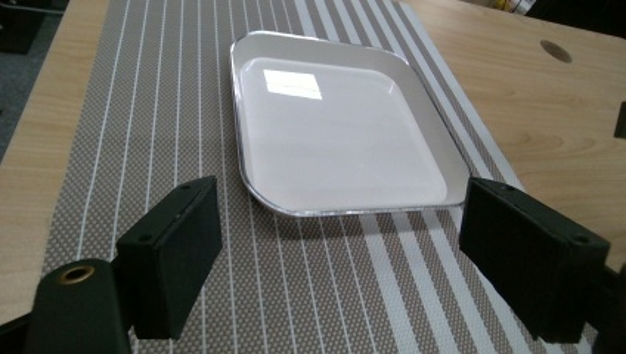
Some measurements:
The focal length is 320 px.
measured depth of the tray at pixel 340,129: 22.7 cm
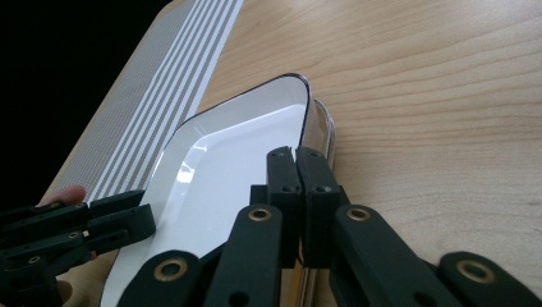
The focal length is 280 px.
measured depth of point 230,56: 30.7 cm
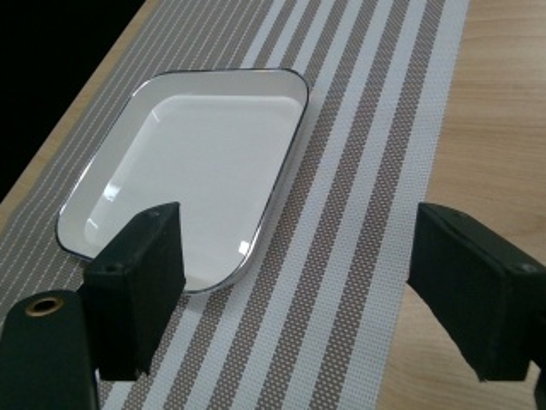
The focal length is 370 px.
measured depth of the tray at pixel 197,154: 25.4 cm
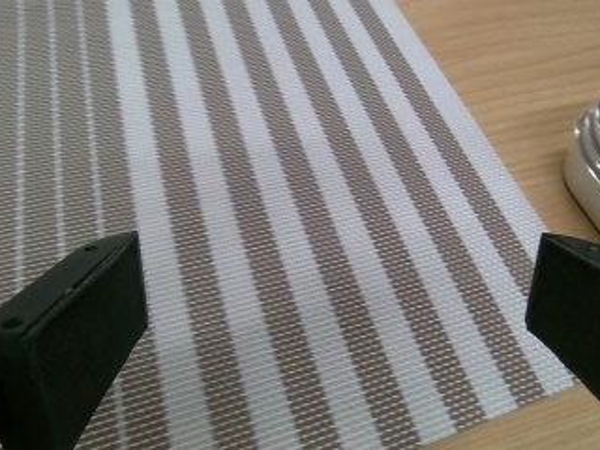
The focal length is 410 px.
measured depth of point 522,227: 15.9 cm
